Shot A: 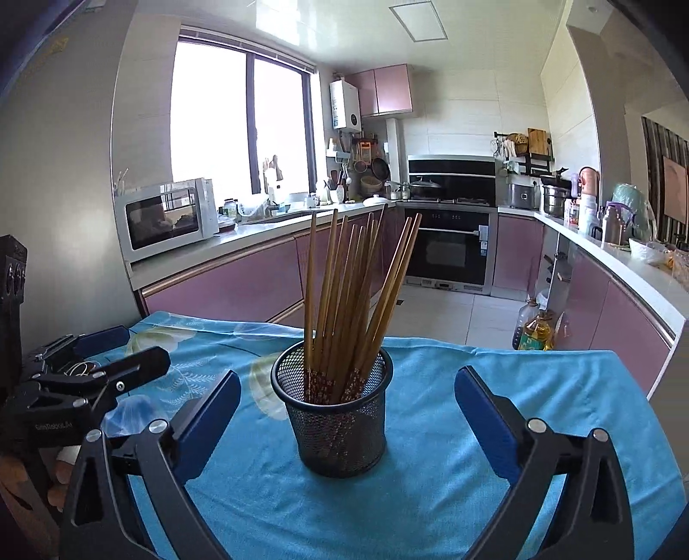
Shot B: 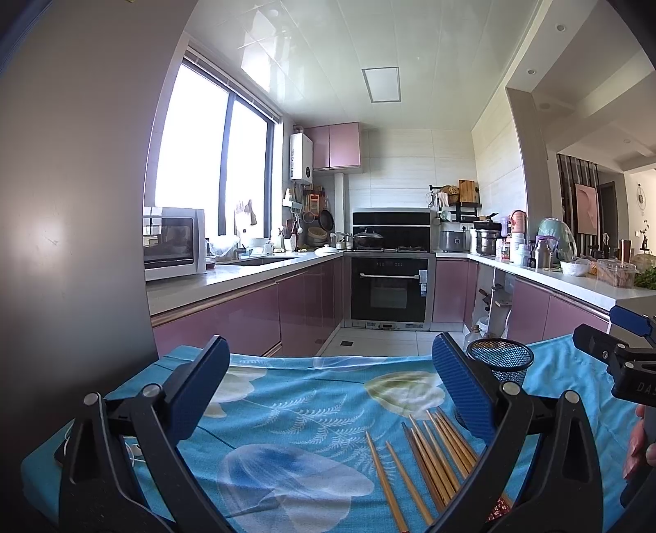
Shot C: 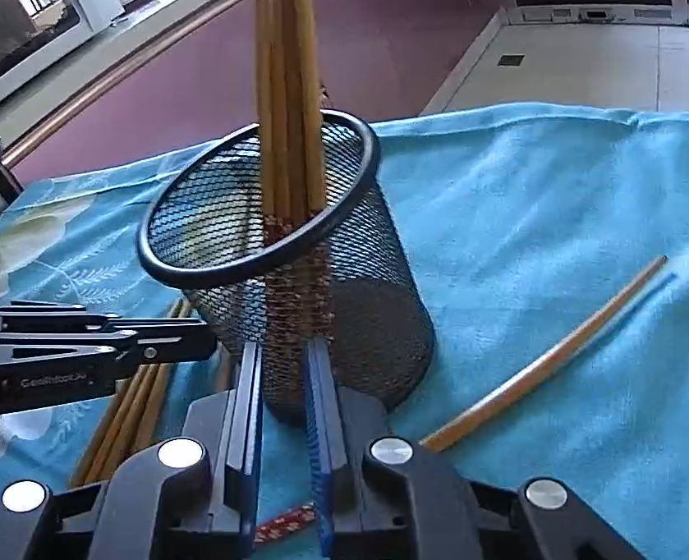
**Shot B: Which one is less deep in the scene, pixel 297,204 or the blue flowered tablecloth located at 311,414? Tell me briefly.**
The blue flowered tablecloth located at 311,414 is closer.

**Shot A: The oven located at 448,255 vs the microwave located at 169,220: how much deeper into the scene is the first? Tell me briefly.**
Around 142.5 cm, I think.

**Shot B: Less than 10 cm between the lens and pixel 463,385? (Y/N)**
Y

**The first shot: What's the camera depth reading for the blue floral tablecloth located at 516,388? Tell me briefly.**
Depth: 25.5 cm.

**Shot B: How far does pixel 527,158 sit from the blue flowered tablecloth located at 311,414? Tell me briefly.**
Roughly 210.8 cm in a straight line.

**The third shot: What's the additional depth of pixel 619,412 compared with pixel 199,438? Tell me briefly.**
by 7.2 cm

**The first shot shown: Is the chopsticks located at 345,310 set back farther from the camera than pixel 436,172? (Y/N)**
N

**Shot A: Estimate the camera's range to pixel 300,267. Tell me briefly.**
It's about 124.5 cm away.

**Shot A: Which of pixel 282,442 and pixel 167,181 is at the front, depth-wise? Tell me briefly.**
Pixel 282,442 is closer.

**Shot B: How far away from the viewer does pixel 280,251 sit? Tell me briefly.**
241.4 cm, roughly.

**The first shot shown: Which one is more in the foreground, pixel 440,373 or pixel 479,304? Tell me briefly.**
Pixel 440,373 is closer to the camera.

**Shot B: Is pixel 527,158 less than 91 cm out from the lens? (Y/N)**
N

